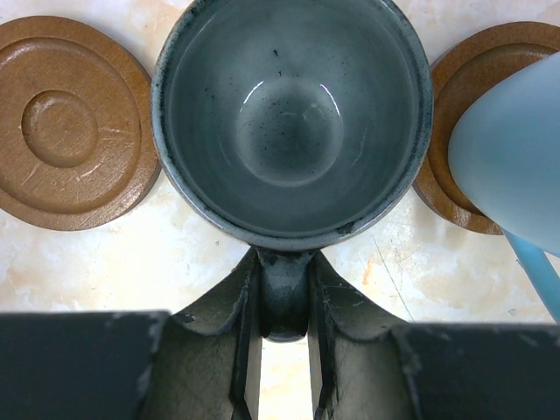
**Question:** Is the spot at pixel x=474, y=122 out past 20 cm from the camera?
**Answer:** no

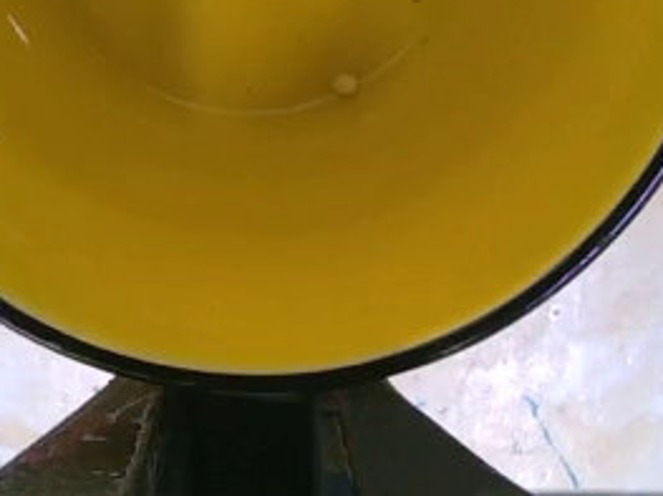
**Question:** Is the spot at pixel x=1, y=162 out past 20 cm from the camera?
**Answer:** no

